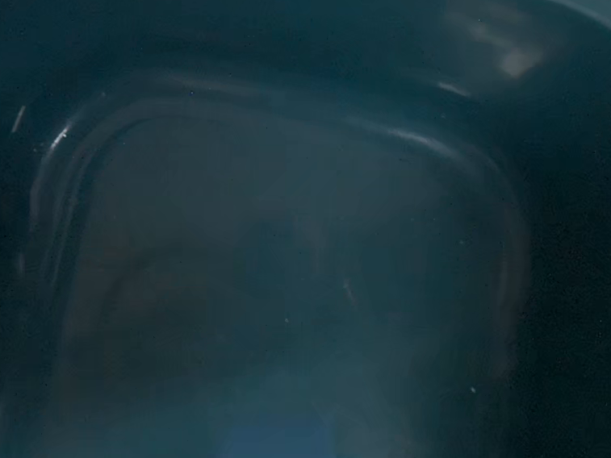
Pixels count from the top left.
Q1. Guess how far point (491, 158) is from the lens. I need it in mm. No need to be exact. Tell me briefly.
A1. The distance from the camera to point (491, 158) is 146 millimetres.

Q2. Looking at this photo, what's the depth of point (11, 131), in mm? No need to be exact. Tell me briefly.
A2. The depth of point (11, 131) is 128 millimetres.

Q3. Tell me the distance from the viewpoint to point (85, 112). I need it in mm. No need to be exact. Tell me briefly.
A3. The depth of point (85, 112) is 141 millimetres.

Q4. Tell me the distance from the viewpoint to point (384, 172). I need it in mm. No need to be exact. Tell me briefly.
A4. The camera depth at point (384, 172) is 150 millimetres.

